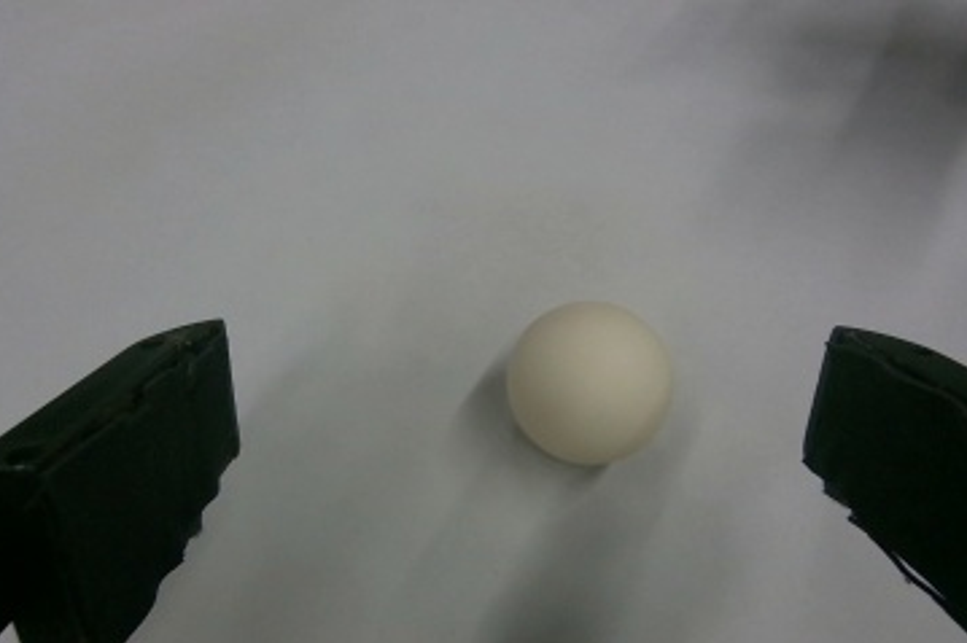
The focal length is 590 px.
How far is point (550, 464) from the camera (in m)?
0.154
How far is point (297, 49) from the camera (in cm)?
25.8
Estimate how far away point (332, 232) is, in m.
0.198
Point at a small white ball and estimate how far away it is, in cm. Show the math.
Position in the image: (591, 367)
Opposite edges: (507, 383), (669, 383)
Apparent span = 669 - 507 = 162 px
True span ≈ 3.7 cm
Depth = focal length × true span / apparent span = 590 × 3.7 / 162 = 13.5 cm
